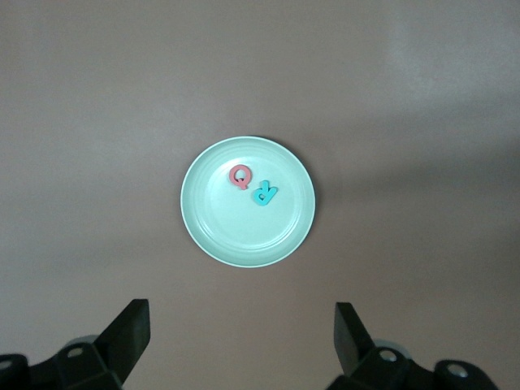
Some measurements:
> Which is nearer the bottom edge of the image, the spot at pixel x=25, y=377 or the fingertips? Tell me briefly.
The spot at pixel x=25, y=377 is nearer the bottom of the image than the fingertips.
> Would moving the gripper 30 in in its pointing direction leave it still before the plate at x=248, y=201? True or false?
False
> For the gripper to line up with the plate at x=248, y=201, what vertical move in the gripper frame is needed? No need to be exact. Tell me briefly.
Roughly 1 in up.
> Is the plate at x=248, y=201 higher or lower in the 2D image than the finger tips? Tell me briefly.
In the 2D image, the plate at x=248, y=201 appears higher than the finger tips.
